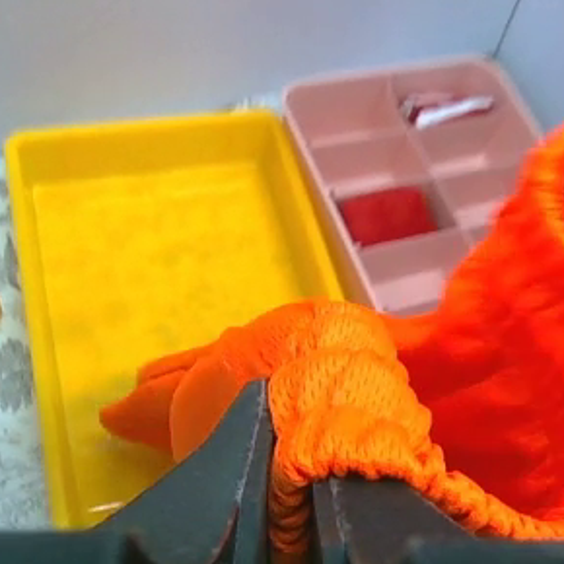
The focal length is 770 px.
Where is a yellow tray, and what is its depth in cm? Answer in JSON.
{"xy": [164, 230], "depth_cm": 70.2}
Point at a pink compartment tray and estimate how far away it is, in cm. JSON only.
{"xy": [358, 146], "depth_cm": 72.3}
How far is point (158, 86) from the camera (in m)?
0.75
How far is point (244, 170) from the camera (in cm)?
74.8
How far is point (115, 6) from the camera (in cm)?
65.3
